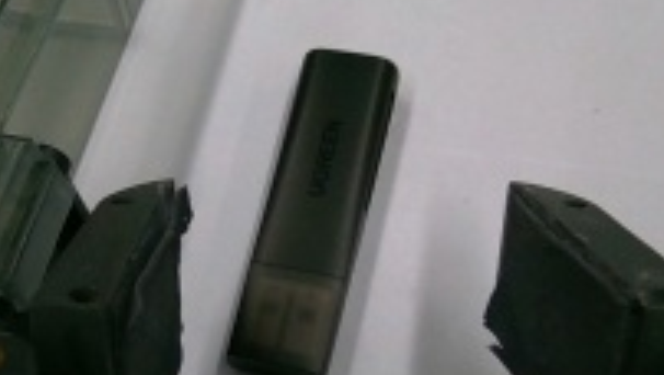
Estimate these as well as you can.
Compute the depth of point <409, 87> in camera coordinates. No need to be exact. 6 inches from the camera.
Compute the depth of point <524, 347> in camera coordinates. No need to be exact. 4 inches from the camera.
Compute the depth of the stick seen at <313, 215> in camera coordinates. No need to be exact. 5 inches from the camera.
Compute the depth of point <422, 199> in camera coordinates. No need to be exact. 5 inches from the camera.
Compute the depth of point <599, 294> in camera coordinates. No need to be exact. 3 inches from the camera.
